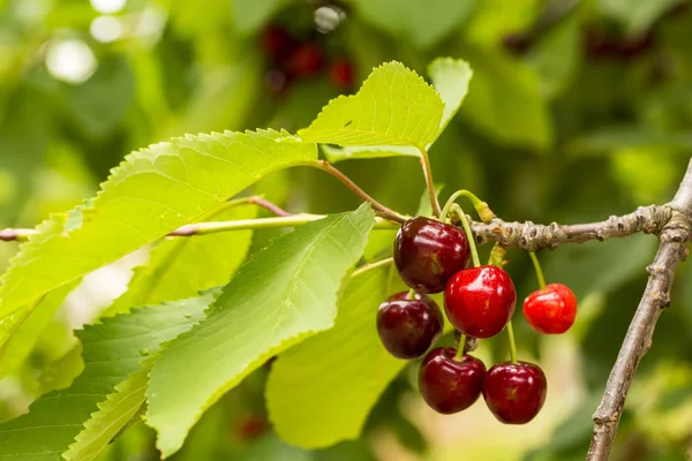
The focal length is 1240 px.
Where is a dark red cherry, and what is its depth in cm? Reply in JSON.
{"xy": [429, 254], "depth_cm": 36.3}
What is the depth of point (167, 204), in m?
0.35
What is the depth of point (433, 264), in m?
0.36
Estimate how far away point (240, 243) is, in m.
0.45
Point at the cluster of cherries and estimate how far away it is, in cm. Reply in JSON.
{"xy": [469, 316], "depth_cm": 36.2}
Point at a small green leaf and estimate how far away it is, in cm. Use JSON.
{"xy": [255, 319], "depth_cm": 34.0}
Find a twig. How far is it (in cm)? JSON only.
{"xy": [571, 233], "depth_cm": 39.0}
